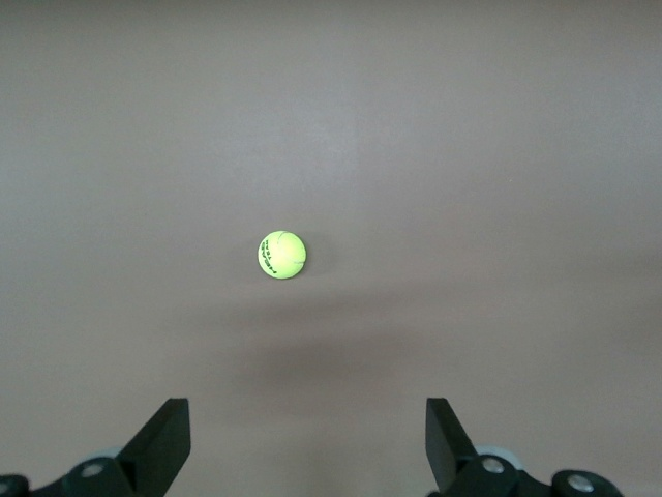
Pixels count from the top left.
In the gripper's forward direction, the gap from the tips to the tennis ball measures 38 centimeters.
The left-right offset of the tennis ball with respect to the end effector is 6 centimeters to the left.
In the wrist camera frame, the gripper points at the tennis ball by going up.
